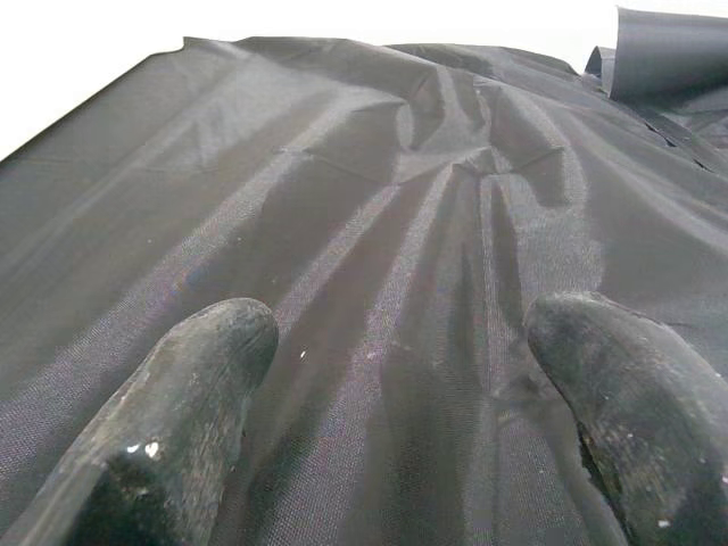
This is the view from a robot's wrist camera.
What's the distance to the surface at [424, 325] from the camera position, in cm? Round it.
Looks like 14 centimetres.

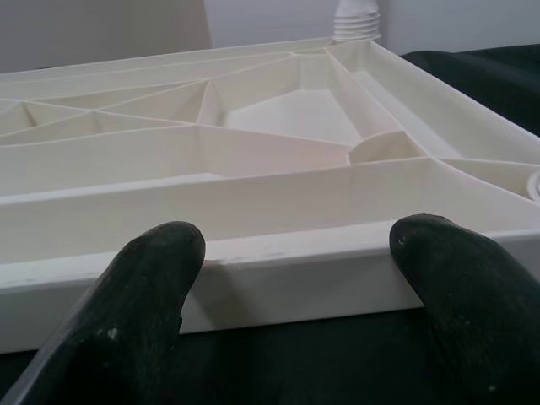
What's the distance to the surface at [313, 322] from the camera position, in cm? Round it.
Looks like 12 centimetres.

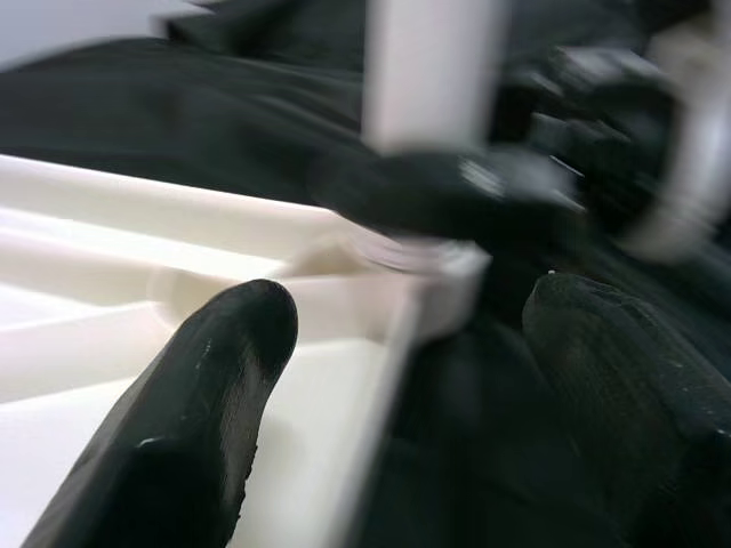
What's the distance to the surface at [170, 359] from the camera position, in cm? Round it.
Looks like 6 centimetres.

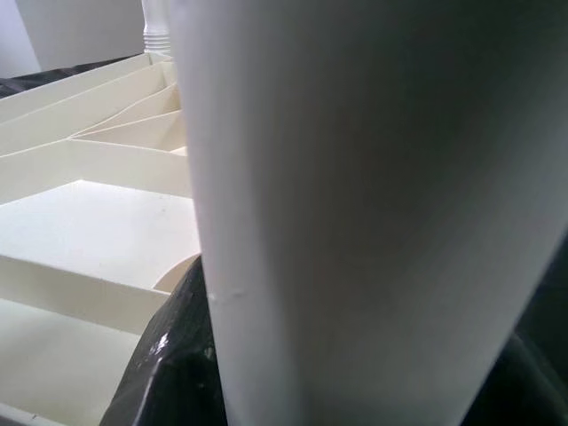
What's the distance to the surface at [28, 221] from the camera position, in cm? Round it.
Looks like 21 centimetres.

